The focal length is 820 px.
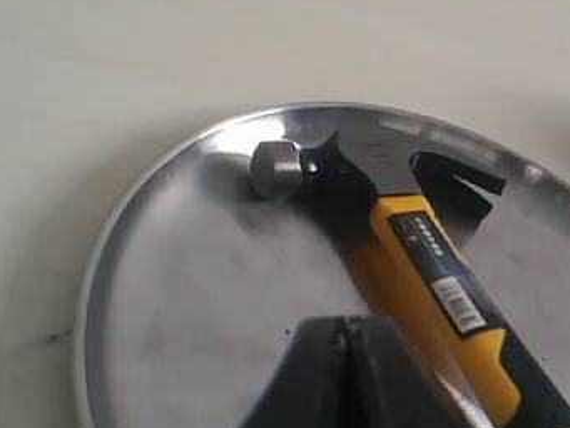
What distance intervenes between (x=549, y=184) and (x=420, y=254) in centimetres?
10.9

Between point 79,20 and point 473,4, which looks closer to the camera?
point 79,20

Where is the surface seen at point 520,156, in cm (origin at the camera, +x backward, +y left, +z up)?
(-39.1, -11.4, 2.8)

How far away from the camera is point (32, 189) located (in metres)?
0.313

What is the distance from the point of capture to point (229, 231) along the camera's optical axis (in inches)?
12.73

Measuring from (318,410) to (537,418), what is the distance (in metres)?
0.201

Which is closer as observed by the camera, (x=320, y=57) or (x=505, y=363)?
(x=505, y=363)

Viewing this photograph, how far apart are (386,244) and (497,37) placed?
0.230 meters

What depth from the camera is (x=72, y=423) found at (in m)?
0.257

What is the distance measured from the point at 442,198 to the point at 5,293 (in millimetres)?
184

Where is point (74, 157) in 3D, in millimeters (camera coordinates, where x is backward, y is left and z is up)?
(-330, 83, 22)

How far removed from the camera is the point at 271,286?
313 mm

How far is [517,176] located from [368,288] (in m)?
0.108

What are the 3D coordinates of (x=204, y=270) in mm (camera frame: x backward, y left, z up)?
(-307, 29, -20)

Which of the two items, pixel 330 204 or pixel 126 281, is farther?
pixel 330 204

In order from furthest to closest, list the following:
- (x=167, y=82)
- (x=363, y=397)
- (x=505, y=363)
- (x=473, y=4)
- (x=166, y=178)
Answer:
(x=473, y=4) → (x=167, y=82) → (x=166, y=178) → (x=505, y=363) → (x=363, y=397)

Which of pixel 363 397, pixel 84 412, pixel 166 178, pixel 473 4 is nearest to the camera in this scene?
pixel 363 397

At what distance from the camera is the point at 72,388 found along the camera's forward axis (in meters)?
0.265

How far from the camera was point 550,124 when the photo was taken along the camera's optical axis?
1.477ft

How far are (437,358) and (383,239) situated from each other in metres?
0.051

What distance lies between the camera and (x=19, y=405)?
25.6 cm

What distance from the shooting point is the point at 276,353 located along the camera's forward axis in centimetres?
29.4

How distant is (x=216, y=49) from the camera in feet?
1.333
